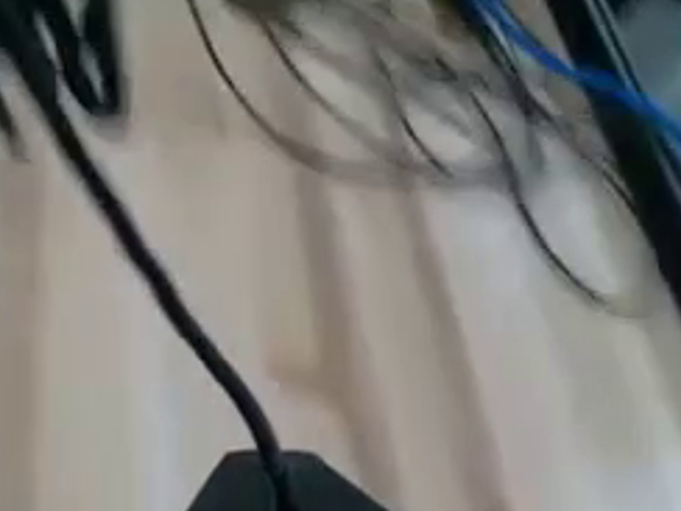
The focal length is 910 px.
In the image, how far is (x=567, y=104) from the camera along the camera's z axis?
1.619 feet

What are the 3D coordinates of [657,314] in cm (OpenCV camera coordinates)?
(13.9, 2.8, 43.1)

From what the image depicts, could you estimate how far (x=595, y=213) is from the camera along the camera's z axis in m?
0.450

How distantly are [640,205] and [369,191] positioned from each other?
0.172 m

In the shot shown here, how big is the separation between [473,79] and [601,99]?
0.085 m

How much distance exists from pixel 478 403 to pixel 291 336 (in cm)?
7.7

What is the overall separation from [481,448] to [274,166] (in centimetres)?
12.5

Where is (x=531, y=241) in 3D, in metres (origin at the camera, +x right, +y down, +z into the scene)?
(0.079, -0.005, 0.408)

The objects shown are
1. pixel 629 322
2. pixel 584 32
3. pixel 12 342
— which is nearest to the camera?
pixel 12 342

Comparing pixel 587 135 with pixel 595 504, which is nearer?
pixel 595 504

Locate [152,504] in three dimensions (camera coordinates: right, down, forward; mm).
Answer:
(-50, 66, 233)

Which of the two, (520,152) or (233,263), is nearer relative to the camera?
(233,263)

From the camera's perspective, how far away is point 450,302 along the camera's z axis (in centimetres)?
35.4

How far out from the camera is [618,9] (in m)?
2.433

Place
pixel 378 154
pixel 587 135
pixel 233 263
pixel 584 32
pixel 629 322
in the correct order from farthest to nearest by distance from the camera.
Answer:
pixel 584 32 > pixel 587 135 > pixel 629 322 > pixel 378 154 > pixel 233 263

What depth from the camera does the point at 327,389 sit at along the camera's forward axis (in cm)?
29.3

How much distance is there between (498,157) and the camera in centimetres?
43.0

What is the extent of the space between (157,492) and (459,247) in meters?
0.182

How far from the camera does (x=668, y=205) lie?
1.522 ft

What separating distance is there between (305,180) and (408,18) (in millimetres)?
146

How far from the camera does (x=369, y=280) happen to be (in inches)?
13.17

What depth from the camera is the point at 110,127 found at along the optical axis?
1.000 feet

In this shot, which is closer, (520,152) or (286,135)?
(286,135)
